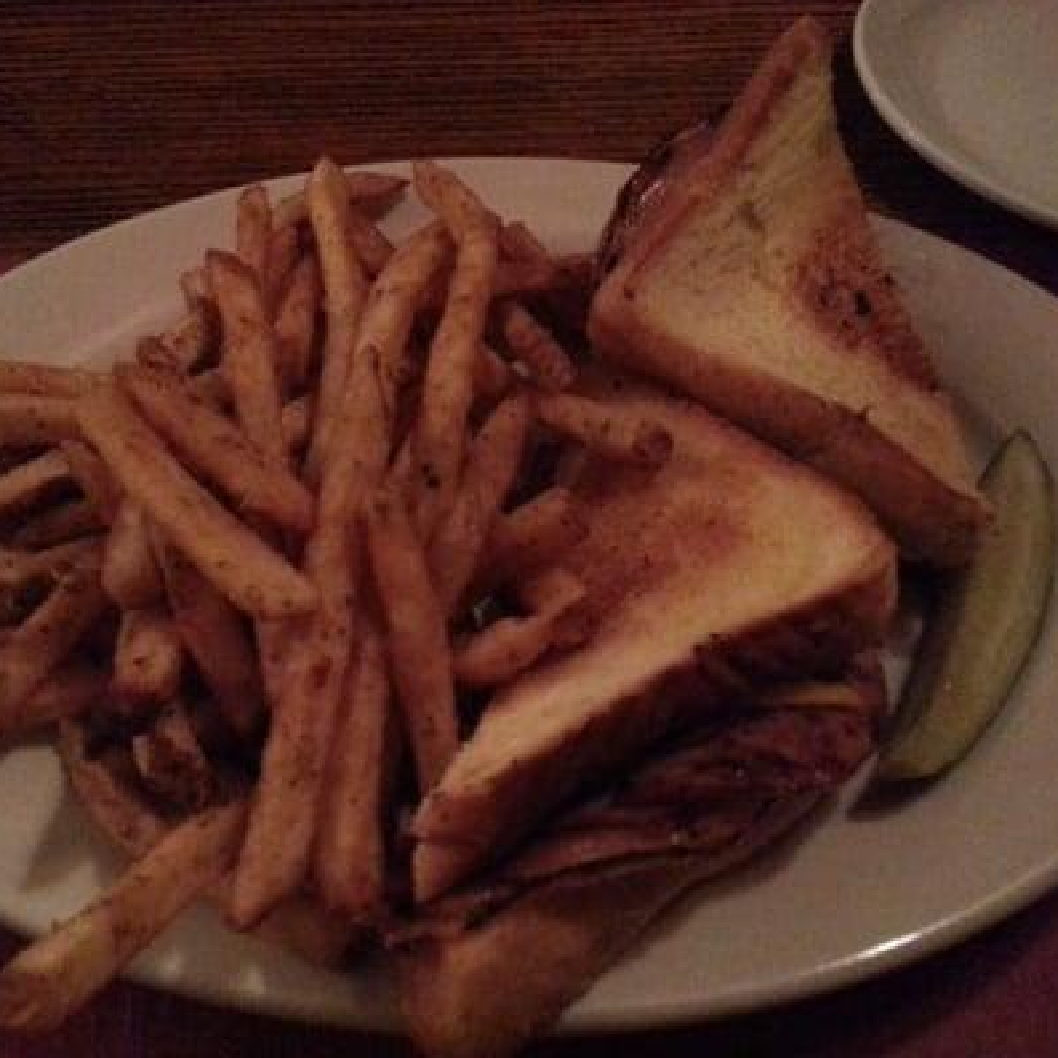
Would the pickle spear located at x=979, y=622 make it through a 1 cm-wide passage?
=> No
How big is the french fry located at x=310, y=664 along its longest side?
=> It measures roughly 104 mm.
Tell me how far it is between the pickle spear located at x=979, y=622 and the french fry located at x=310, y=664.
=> It's about 151 mm.
